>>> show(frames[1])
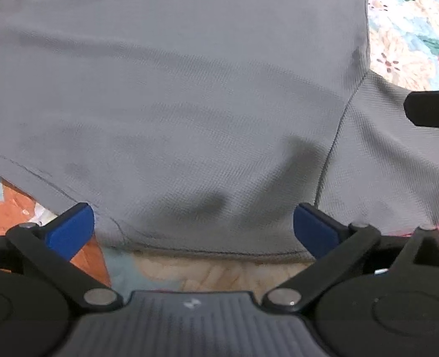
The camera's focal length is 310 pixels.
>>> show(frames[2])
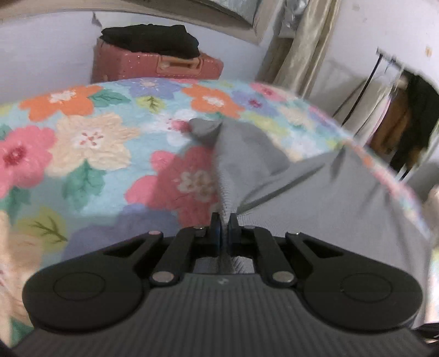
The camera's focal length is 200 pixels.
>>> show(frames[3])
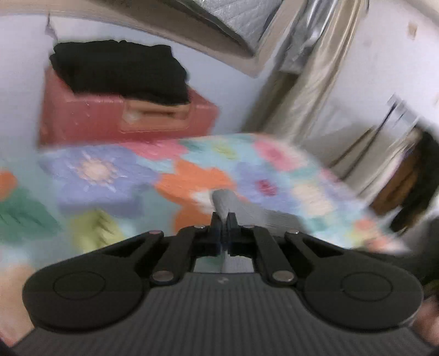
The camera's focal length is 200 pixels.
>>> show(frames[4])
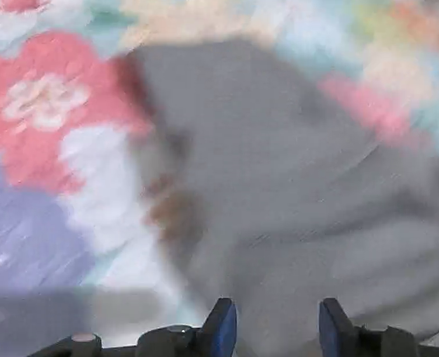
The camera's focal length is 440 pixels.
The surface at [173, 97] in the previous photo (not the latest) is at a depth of 0.431 m.
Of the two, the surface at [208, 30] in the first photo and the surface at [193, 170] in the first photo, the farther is the surface at [208, 30] in the first photo.
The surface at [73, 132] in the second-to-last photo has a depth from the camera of 0.304 m.
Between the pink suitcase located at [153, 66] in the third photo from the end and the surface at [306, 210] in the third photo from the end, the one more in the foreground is the surface at [306, 210] in the third photo from the end.
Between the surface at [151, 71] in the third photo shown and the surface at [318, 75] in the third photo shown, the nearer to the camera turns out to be the surface at [151, 71] in the third photo shown.
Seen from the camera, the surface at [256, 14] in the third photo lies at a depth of 0.707 m.
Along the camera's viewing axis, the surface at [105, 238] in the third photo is 0.183 m out.
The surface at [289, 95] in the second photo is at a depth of 0.860 m.
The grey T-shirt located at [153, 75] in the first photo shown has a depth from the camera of 0.324 m.
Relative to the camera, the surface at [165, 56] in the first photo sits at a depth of 0.337 m.
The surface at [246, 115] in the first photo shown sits 0.308 m from the camera.
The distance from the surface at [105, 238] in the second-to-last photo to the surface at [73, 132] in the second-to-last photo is 0.240 m.
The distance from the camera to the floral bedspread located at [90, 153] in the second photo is 0.233 m.
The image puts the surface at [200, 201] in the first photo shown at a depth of 0.265 m.
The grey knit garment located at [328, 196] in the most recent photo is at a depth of 0.313 m.
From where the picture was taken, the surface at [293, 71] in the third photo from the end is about 1.195 m away.
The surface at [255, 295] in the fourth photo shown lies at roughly 0.246 m from the camera.
